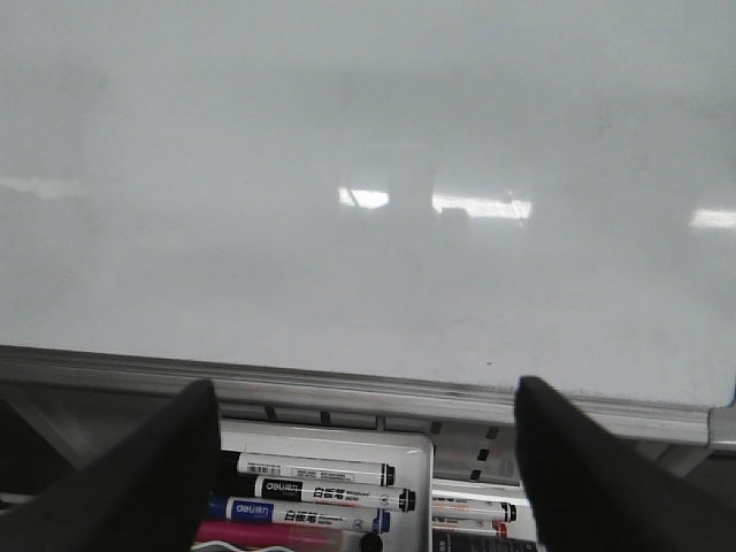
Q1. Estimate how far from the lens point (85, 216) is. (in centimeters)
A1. ~27.6 cm

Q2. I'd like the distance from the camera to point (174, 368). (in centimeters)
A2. ~28.8 cm

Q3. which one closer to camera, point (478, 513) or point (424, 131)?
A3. point (424, 131)

